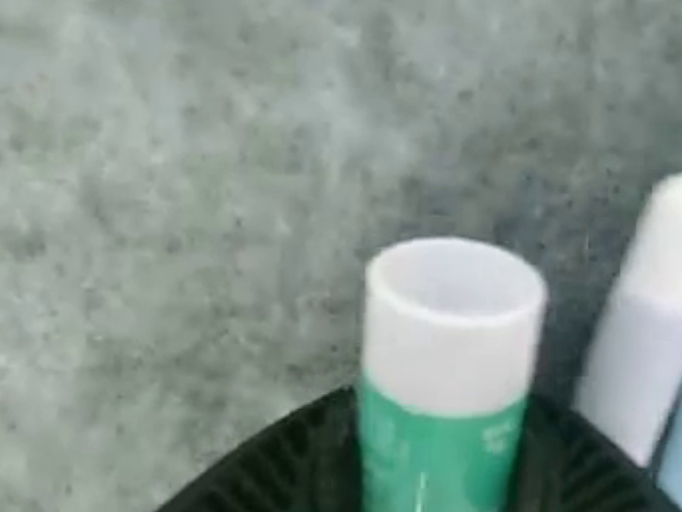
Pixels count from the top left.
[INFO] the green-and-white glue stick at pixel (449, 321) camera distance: 100 mm
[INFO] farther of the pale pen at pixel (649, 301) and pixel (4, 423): Pixel (4, 423)
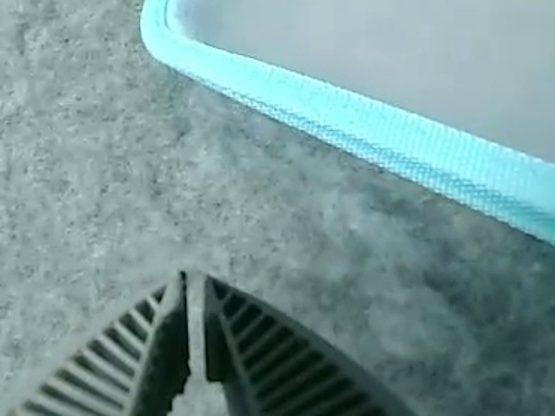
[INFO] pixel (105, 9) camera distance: 212 mm
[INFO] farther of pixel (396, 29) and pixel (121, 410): Pixel (396, 29)
